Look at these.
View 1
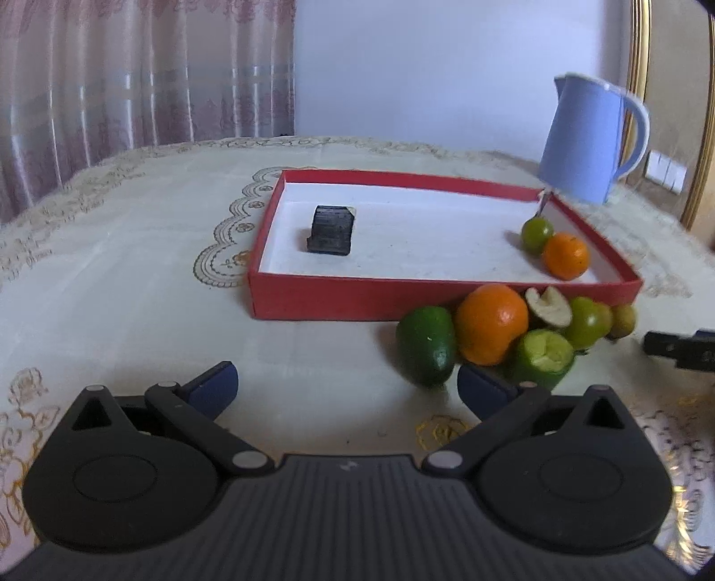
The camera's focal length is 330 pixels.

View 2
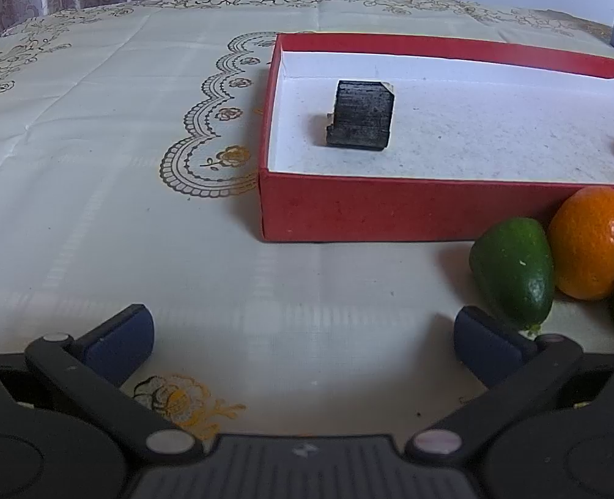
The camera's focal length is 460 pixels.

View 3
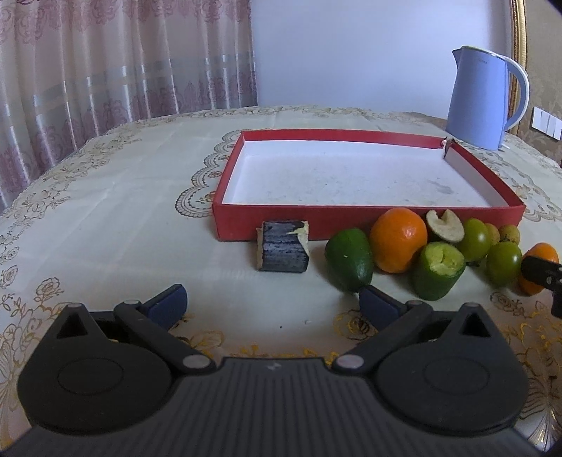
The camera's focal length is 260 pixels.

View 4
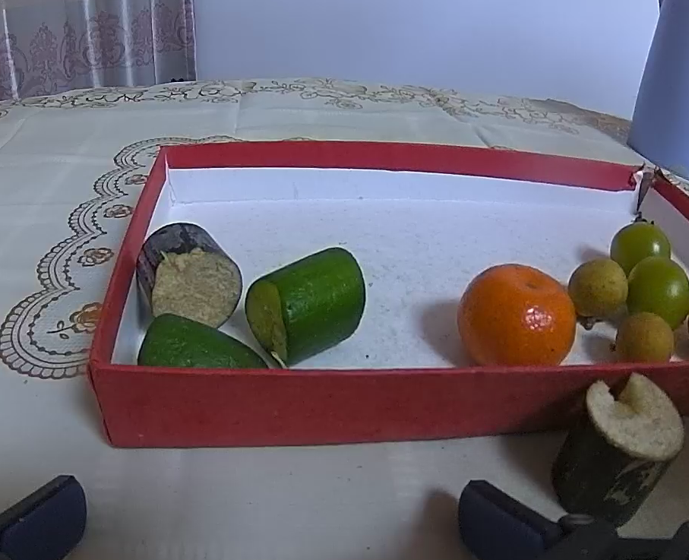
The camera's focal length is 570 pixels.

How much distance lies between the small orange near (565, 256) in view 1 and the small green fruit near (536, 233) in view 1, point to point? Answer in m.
0.041 m
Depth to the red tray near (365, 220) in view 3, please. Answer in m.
0.186 m
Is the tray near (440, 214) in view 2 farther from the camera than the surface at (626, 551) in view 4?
yes
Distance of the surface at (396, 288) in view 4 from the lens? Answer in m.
0.244 m
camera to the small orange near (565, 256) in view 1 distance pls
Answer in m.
0.239 m
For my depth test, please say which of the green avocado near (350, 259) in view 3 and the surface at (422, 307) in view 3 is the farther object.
the green avocado near (350, 259) in view 3
